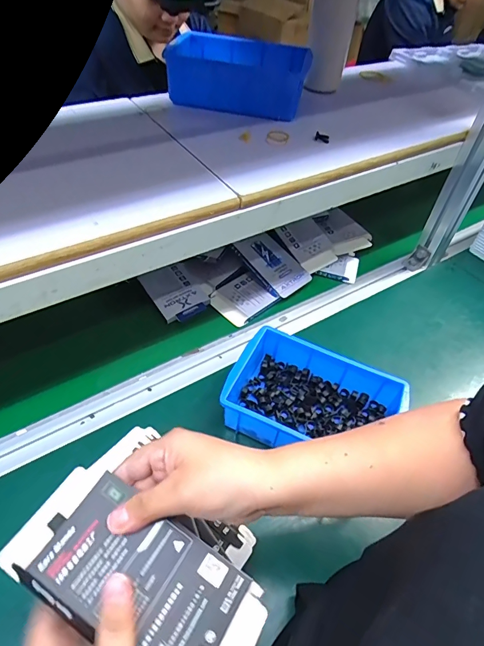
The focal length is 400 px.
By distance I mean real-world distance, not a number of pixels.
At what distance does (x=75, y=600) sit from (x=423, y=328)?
1.884ft

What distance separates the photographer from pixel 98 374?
0.54 meters

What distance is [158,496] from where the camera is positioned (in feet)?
0.89

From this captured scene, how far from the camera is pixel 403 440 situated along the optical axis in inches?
11.40

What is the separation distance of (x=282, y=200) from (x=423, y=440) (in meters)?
0.29

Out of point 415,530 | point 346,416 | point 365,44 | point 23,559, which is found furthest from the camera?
point 365,44

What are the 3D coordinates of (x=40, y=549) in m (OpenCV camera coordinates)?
(-0.136, 0.153, 0.269)

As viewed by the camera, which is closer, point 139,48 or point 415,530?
point 415,530

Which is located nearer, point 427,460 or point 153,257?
point 427,460

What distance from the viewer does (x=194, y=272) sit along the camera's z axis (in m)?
0.65

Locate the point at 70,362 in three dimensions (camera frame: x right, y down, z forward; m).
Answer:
(-0.228, 0.053, 0.527)

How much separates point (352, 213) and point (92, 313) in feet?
1.71

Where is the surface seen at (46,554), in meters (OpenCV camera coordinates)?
(-0.131, 0.155, 0.267)

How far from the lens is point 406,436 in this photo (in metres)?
0.29

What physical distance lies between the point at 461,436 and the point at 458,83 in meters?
0.71

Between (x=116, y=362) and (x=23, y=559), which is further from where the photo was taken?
(x=116, y=362)

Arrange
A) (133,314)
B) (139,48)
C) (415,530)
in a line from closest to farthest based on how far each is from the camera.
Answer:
(415,530), (133,314), (139,48)

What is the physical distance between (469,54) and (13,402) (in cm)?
109.0

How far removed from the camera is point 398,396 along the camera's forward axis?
1.606 feet

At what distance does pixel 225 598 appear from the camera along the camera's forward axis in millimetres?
270

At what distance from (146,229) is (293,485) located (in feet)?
0.87

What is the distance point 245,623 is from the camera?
272 mm

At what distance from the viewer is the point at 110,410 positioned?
50.3cm
